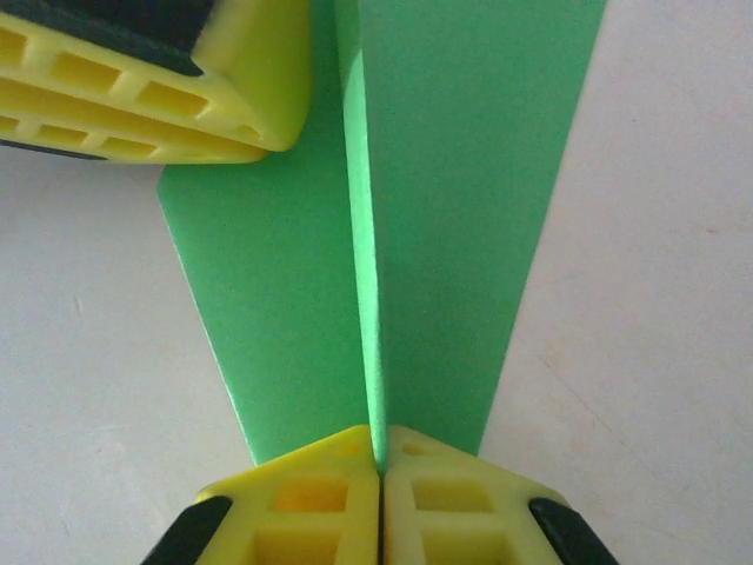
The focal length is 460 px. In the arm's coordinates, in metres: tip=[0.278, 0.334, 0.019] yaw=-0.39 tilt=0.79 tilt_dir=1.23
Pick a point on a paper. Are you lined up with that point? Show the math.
Paper: pixel (447, 177)
Where the gripper would land if lowered straight down: (382, 447)
Offset right in the picture ≈ 0.016 m
Offset up in the picture ≈ 0.063 m
Picture right, in the arm's axes = (cos(yaw), sin(yaw)) = (cos(-0.39), sin(-0.39)) = (0.925, -0.380)
Picture up, in the arm's axes = (-sin(yaw), cos(yaw)) = (0.380, 0.925)
Move = offset right × picture right + offset up × picture up = 0.016 × (0.925, -0.380) + 0.063 × (0.380, 0.925) = (0.039, 0.052) m
Target = tip + move = (0.278, 0.334) + (0.039, 0.052) = (0.317, 0.386) m
Length of the move = √(0.039² + 0.052²) = 0.065 m
Lined up (within 0.02 m)? 0.065 ≥ 0.02, so no
